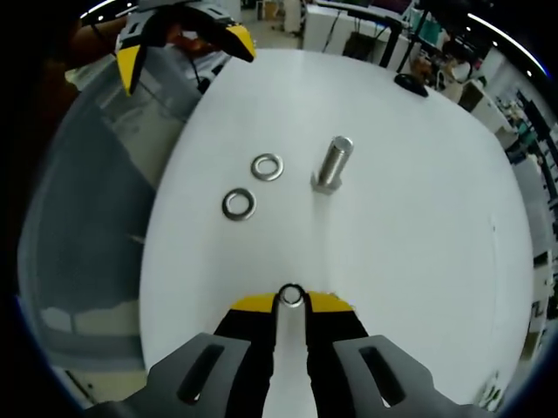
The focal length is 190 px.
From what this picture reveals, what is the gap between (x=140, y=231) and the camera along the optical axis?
0.177 m

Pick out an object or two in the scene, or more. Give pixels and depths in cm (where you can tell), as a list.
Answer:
- washers (227, 212): 17.8 cm
- small bolt (291, 296)
- large bolt (332, 164): 15.1 cm

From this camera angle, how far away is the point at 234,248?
167mm

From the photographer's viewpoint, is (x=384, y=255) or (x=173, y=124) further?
(x=173, y=124)

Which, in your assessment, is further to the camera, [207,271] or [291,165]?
[291,165]

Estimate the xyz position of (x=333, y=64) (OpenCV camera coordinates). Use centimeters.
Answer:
(11.0, -34.4, 31.8)

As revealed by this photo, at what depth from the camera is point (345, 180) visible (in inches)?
7.83

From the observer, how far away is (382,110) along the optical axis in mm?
258

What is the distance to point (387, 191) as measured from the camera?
19.7 centimetres

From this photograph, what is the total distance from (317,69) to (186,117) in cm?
28.1

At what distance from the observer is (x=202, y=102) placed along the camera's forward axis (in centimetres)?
24.7

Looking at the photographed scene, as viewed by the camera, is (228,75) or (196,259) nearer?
(196,259)

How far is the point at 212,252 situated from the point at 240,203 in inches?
2.25

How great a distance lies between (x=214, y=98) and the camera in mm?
250

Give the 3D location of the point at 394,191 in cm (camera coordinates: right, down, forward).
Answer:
(13.2, -2.6, 19.8)

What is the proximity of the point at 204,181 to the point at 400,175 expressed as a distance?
24.4 cm

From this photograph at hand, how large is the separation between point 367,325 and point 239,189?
7.54 inches

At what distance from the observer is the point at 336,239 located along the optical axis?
174 millimetres
